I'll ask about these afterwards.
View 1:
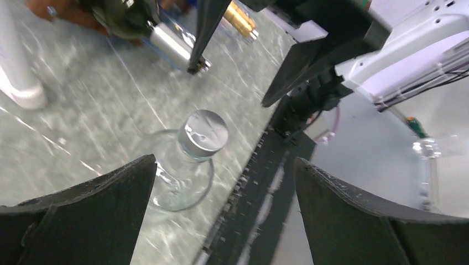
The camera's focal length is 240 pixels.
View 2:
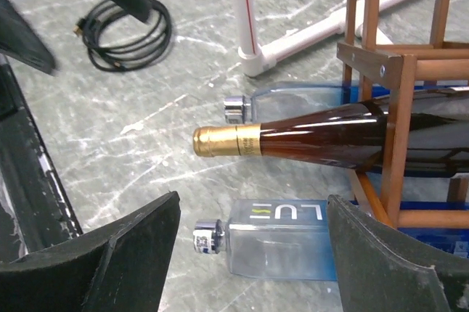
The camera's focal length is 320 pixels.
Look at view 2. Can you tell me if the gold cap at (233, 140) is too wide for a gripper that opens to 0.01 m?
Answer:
Yep.
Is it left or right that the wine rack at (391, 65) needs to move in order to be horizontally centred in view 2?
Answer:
Left.
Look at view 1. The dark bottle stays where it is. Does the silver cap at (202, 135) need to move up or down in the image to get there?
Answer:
Up.
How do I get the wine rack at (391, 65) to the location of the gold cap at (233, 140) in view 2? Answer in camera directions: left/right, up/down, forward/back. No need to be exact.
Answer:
0.11 m left, 0.04 m down, 0.09 m forward.
